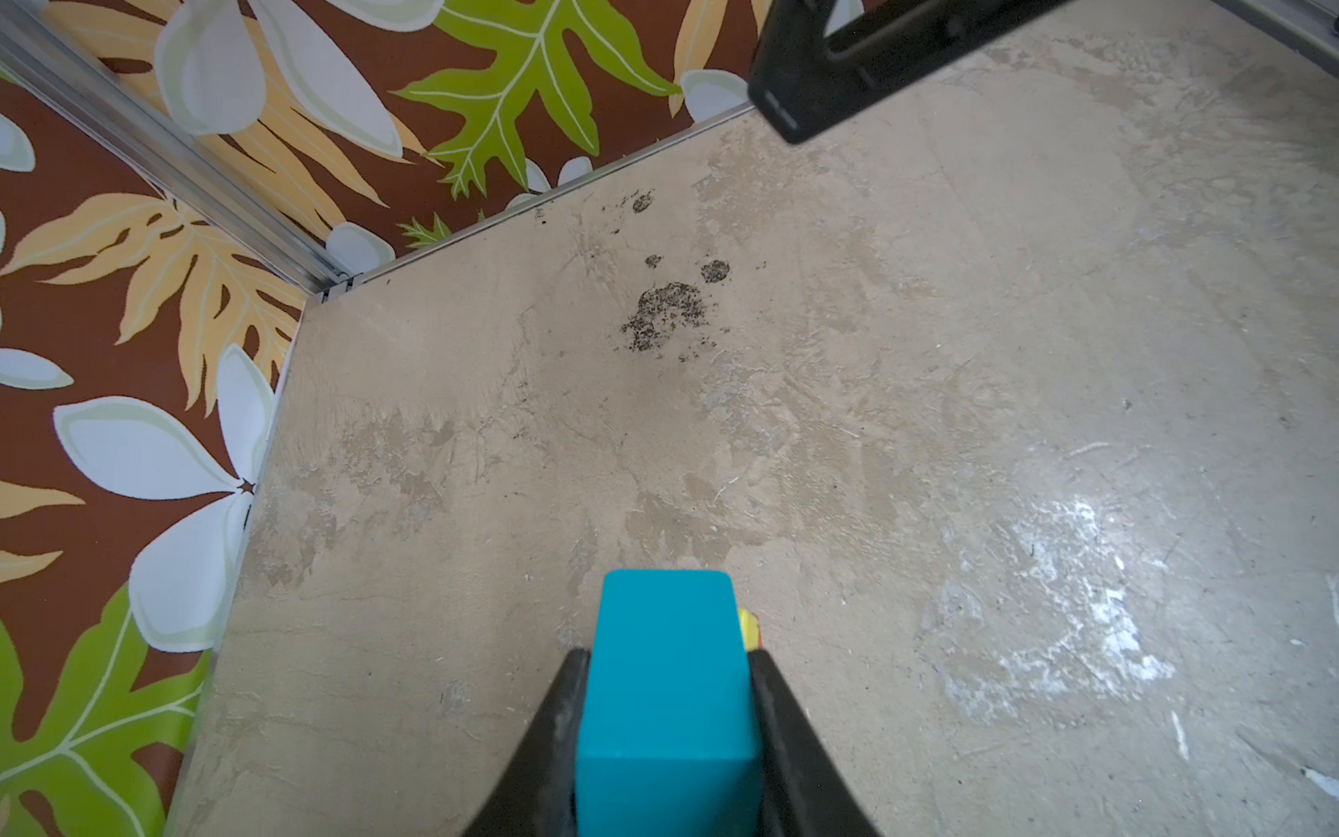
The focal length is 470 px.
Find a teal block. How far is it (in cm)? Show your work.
Position in the image: (667, 739)
Edges: (584, 703), (752, 703)
Span in pixels = 752 - 584 = 168 px
True span ~ 2.8 cm
Depth = focal length * true span / span in pixels = 470 * 2.8 / 168 = 7.8 cm
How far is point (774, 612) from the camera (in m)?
0.216
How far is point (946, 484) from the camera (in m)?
0.217
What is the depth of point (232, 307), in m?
0.416
